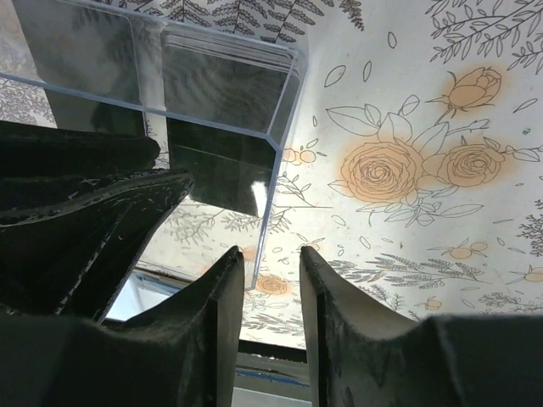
From the look of it, the spot at pixel [254, 28] is 14.8 centimetres from the camera.
The range from the camera to the spot at pixel [444, 64] is 14.2 centimetres.
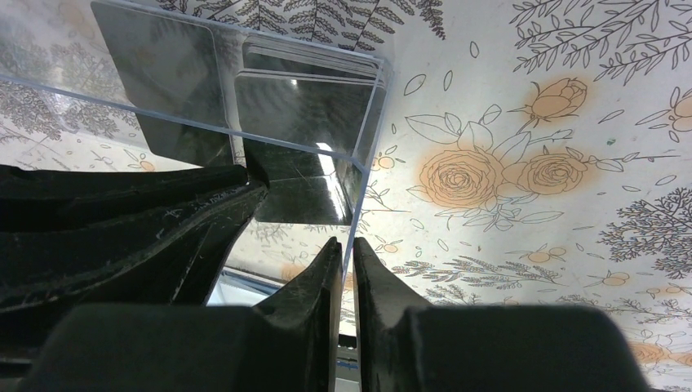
From the look of it, the spot at pixel [588, 249] is 19.3 centimetres from the camera.
The range from the camera to the spot at pixel [291, 39] is 14.2 centimetres.
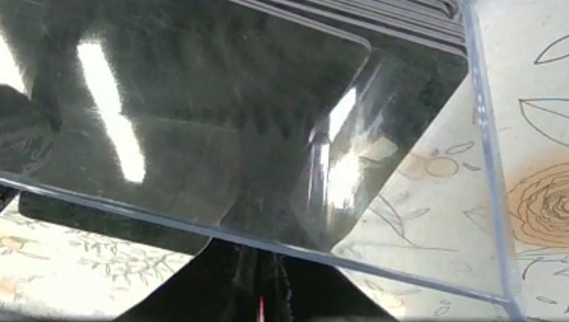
From the look of it, the spot at pixel [562, 307] is 21.5 centimetres from the camera.
The range from the camera to the spot at pixel [129, 0] is 10.4 centimetres.
